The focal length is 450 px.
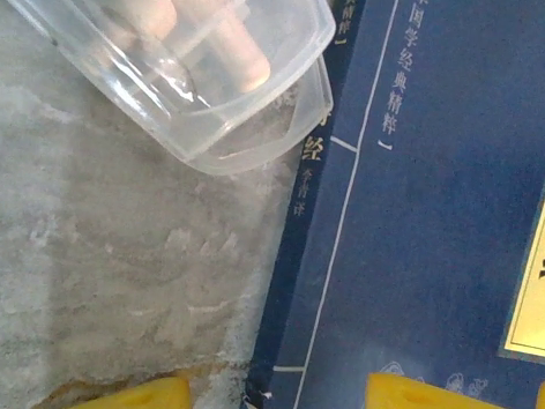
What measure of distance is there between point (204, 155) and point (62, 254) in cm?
3.3

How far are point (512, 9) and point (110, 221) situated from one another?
0.127 meters

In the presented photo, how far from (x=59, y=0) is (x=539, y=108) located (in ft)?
0.463

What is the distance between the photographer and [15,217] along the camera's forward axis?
0.074 m

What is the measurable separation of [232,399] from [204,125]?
2.54 inches

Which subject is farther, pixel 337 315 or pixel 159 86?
pixel 337 315

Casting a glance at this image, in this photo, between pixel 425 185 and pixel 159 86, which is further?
pixel 425 185

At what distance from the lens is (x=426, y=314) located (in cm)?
13.1

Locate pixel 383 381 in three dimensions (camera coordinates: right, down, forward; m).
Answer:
(0.021, 0.033, 0.082)

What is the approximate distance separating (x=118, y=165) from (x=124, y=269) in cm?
2.0

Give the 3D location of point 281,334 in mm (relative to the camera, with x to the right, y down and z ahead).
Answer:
(2, 30, 103)

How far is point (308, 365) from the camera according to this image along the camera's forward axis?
0.108 m

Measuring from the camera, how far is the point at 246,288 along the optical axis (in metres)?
0.105

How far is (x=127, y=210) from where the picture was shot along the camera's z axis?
0.282 ft

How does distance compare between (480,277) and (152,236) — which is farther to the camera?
(480,277)

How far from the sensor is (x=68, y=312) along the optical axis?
3.16 inches

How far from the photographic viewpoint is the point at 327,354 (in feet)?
0.363

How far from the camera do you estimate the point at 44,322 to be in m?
0.078

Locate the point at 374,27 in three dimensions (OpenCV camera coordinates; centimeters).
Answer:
(2.4, -4.2, 10.9)

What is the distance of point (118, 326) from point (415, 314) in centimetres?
8.3

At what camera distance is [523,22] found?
0.455 feet
